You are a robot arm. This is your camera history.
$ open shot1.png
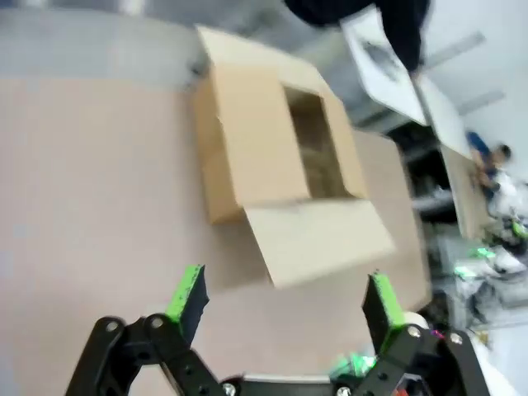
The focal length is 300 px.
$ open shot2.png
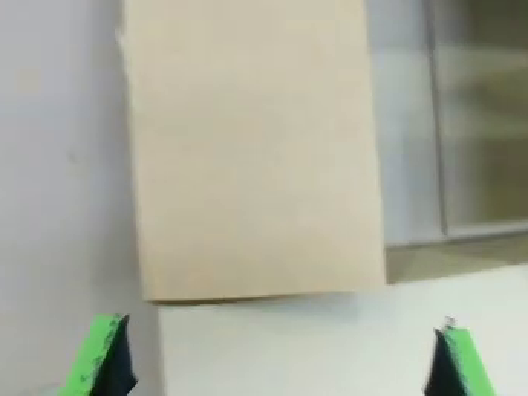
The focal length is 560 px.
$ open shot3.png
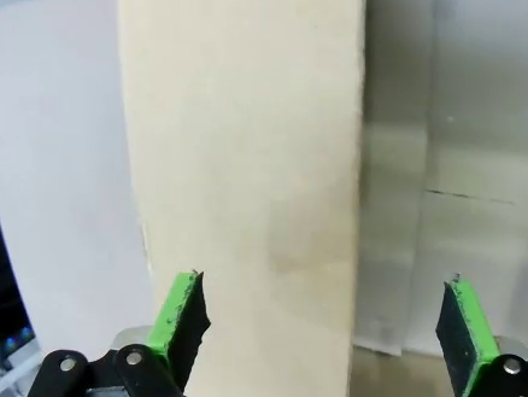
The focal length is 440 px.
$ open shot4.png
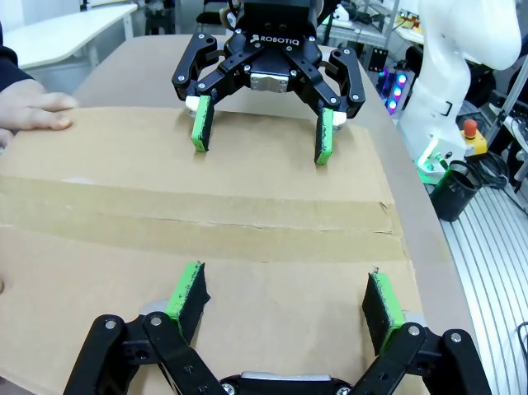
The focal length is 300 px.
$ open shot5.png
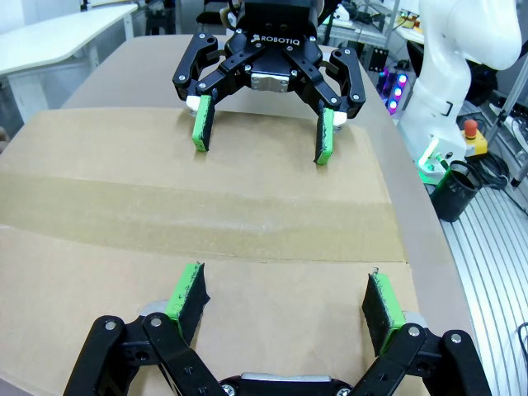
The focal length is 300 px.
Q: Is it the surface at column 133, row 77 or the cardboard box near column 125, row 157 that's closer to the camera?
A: The cardboard box near column 125, row 157.
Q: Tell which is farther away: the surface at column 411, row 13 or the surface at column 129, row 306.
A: The surface at column 411, row 13.
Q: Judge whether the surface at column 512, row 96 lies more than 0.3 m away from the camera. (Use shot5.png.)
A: Yes.
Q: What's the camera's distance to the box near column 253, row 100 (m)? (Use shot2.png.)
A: 0.282 m.
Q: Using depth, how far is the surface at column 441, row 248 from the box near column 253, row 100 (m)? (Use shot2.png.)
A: 0.204 m.
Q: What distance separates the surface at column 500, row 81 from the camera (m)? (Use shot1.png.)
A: 2.435 m.
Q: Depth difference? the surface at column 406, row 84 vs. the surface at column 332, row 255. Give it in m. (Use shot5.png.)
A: 1.618 m.
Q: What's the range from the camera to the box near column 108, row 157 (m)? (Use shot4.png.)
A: 0.213 m.
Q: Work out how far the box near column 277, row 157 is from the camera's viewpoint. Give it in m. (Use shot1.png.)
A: 0.488 m.
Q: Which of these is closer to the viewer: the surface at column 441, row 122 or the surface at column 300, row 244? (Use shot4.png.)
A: The surface at column 300, row 244.
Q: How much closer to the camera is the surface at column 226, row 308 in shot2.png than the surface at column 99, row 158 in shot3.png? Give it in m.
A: 0.078 m.
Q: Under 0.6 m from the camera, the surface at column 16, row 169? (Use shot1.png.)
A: Yes.
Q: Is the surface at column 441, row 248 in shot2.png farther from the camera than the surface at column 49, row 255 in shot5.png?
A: Yes.
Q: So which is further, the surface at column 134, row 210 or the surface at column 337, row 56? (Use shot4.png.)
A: The surface at column 337, row 56.
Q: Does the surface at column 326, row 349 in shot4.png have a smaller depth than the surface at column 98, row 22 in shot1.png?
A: Yes.
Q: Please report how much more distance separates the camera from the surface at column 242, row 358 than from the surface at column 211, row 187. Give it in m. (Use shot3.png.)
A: 0.031 m.
